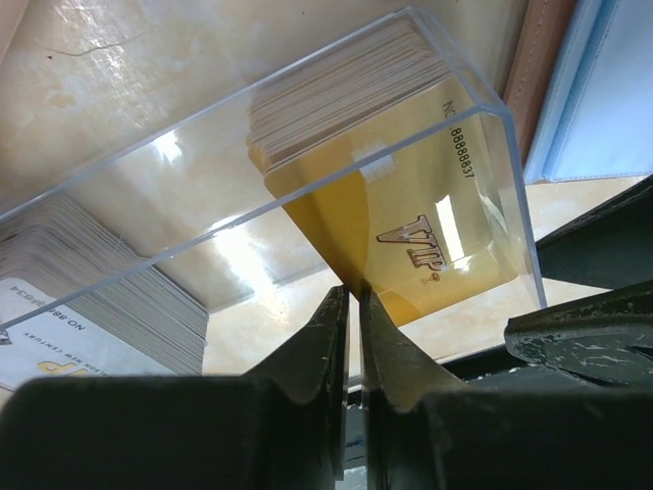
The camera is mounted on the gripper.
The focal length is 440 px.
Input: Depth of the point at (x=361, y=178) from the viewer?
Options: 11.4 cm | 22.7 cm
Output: 11.4 cm
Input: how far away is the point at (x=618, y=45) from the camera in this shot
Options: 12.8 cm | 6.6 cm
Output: 12.8 cm
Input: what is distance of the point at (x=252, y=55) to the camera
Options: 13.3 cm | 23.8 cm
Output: 13.3 cm
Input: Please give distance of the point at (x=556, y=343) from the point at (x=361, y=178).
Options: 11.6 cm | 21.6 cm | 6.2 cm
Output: 6.2 cm
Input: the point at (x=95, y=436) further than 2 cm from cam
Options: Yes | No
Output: Yes
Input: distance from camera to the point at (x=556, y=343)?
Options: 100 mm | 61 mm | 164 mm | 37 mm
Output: 100 mm
